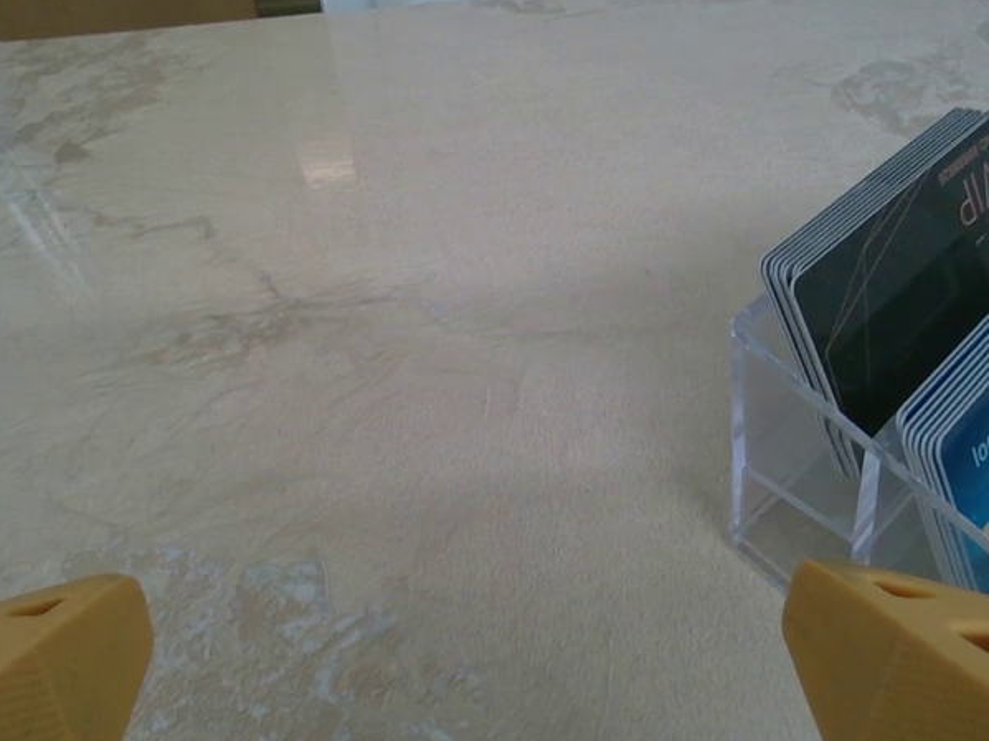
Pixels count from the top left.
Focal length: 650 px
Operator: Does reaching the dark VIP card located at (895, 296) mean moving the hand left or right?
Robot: right
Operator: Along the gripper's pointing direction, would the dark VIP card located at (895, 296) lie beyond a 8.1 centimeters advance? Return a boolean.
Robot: false
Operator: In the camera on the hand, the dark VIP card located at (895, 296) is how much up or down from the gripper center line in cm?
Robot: up by 2.5 centimeters
